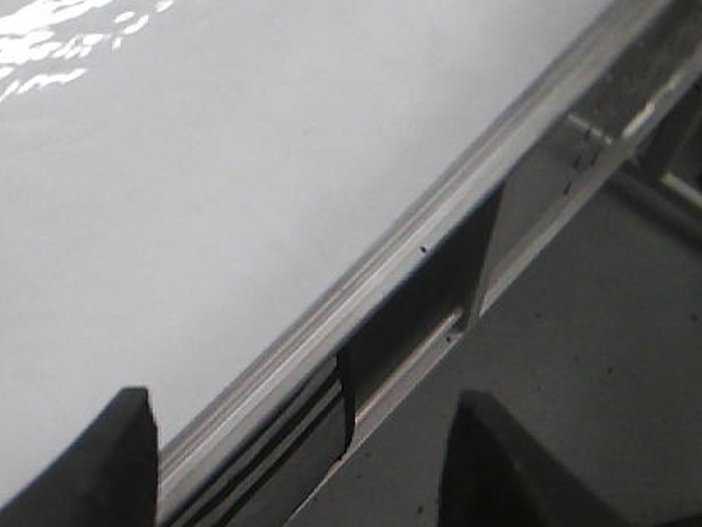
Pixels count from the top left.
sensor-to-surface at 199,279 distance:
27 cm
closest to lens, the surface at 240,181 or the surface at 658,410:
The surface at 240,181
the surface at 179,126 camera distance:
25 cm
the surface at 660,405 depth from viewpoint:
113 cm
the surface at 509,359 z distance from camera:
116 cm
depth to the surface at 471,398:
11 cm
